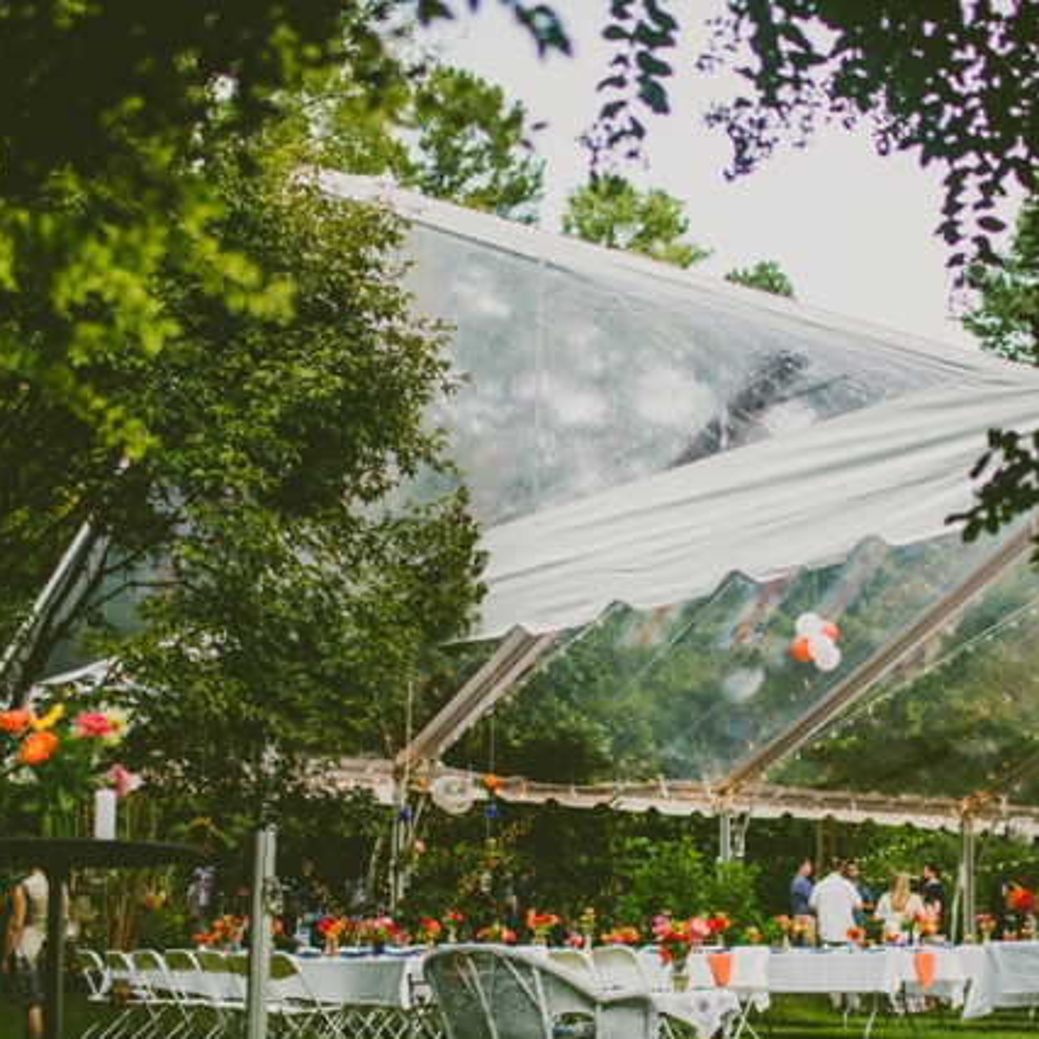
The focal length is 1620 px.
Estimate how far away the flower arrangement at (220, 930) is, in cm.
1081.2
